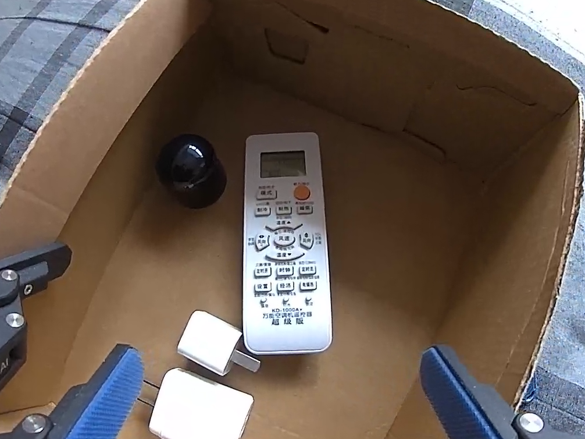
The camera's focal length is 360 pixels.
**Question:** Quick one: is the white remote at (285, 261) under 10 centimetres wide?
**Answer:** Yes.

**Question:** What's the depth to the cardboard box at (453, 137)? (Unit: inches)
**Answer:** 8.0 inches.

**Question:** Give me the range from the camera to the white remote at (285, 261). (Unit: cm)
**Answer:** 19.8 centimetres.

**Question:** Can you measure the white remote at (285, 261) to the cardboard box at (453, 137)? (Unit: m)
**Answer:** 0.132 metres.

